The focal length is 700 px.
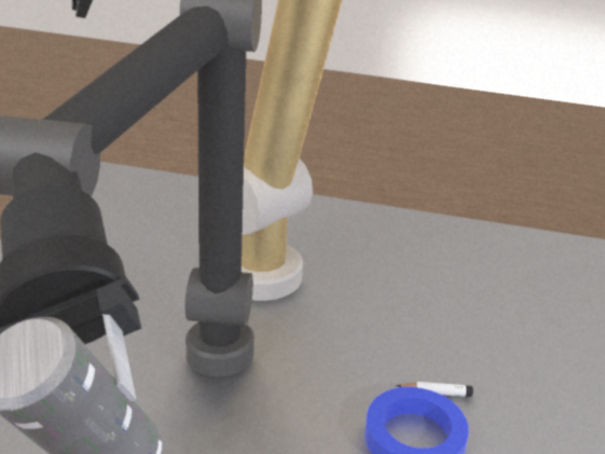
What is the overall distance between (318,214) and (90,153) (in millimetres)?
692

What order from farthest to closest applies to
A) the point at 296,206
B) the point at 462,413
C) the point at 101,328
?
1. the point at 296,206
2. the point at 462,413
3. the point at 101,328

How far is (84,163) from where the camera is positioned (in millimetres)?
572

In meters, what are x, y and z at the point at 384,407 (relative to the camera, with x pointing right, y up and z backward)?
(0.093, -0.204, -0.797)

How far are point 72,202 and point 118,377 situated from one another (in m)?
0.14

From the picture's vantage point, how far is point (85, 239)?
47.0 centimetres

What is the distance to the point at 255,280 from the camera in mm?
988

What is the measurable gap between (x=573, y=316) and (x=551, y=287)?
0.07 metres

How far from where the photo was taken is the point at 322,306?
1000mm

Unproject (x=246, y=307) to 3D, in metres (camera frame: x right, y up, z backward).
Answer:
(-0.066, -0.095, -0.837)

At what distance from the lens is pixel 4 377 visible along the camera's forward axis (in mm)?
366

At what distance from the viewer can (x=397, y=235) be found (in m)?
1.19

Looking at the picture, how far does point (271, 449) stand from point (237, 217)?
25.4 cm

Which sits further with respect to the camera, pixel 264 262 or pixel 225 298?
pixel 264 262

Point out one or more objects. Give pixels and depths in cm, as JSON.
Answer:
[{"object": "marker", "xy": [443, 388], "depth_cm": 84.6}, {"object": "can", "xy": [67, 403], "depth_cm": 37.3}]

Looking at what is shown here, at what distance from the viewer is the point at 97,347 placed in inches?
35.52

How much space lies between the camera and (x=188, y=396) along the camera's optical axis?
0.83 m
